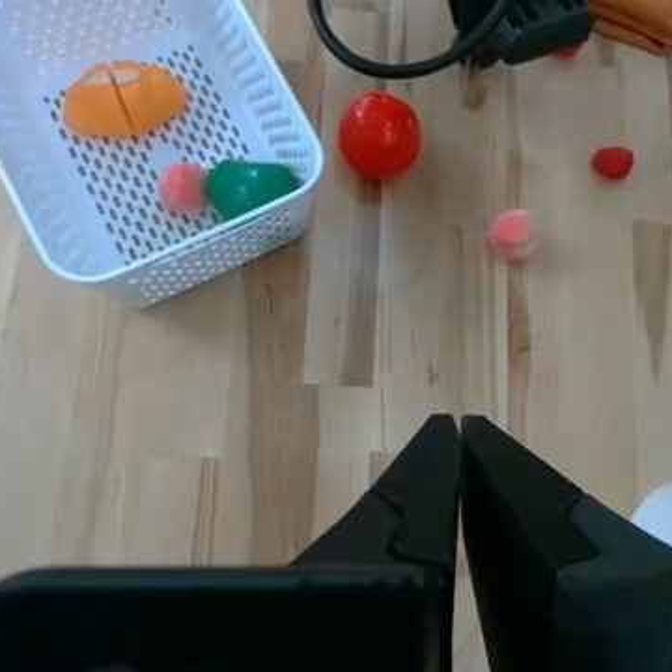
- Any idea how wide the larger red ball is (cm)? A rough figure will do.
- 5 cm
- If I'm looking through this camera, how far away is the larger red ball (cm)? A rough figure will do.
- 38 cm
